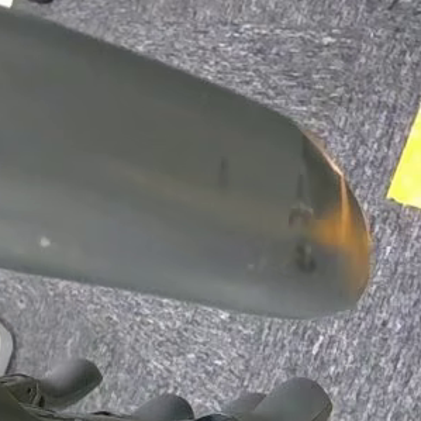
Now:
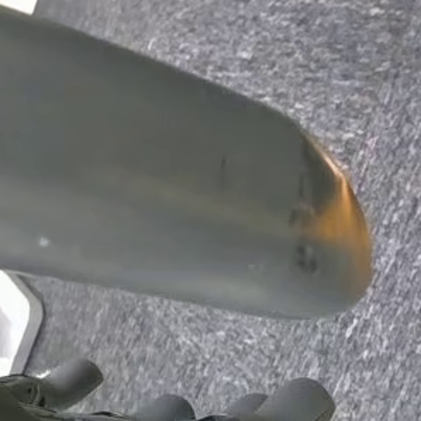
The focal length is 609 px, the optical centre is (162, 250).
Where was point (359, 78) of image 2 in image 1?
[315, 103]
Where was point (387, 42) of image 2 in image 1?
[340, 69]
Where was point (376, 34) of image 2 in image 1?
[329, 61]
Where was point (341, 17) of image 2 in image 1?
[296, 46]
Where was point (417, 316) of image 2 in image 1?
[380, 329]
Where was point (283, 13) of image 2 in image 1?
[241, 43]
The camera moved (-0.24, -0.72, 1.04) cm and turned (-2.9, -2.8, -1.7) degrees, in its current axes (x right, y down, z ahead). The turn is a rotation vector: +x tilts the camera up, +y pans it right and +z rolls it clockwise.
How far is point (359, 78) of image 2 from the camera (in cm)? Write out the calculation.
Same point in image 1: (315, 103)
Lens distortion: small
Corrected for the turn = (315, 103) rotated by (2.9, 2.8, 1.7) degrees = (354, 73)
Shift in x = 354 - 359 = -5 px, too small to triangulate
Depth by eye ≈ 64.7 cm
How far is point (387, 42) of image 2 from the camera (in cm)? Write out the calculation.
Same point in image 1: (340, 69)
Lens distortion: small
Corrected for the turn = (340, 69) rotated by (2.9, 2.8, 1.7) degrees = (382, 38)
Shift in x = 382 - 387 = -5 px, too small to triangulate
Depth by eye ≈ 62.8 cm
